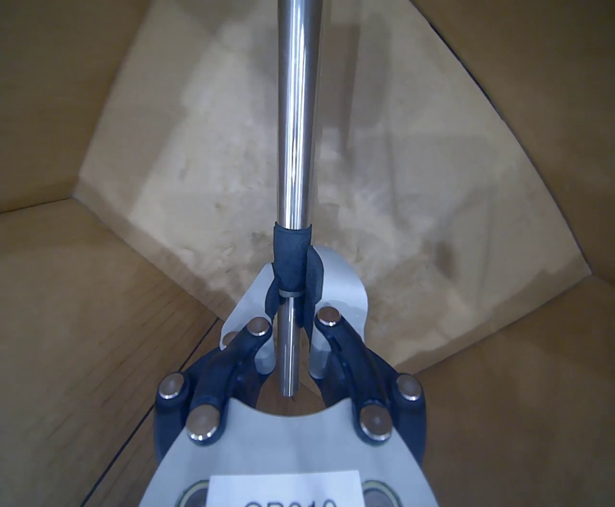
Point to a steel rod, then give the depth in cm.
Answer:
(293, 144), 8.5 cm

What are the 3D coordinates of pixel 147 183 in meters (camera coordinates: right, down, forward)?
(-0.103, -0.047, 0.151)

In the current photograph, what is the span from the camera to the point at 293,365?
14.1 centimetres

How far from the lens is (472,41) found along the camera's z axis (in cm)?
9.7

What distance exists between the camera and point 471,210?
130 mm

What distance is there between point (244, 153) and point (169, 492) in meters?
0.141

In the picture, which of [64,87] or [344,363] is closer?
[344,363]

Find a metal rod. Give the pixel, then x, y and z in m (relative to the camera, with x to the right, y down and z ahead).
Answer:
[295,120], at (-0.002, -0.048, 0.081)

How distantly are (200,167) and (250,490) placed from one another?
150mm

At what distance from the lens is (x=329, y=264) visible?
4.15 inches

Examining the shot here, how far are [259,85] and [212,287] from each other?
0.451 ft

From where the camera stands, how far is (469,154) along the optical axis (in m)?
0.120

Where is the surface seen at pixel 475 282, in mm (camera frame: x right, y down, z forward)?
(114, 19, 146)

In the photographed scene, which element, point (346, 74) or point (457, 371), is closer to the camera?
point (346, 74)

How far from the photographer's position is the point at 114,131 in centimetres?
14.1

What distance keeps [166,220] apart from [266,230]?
72 millimetres

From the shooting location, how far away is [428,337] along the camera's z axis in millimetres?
166

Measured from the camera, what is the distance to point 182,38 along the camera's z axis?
11.6cm

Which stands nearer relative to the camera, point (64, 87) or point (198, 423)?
point (198, 423)
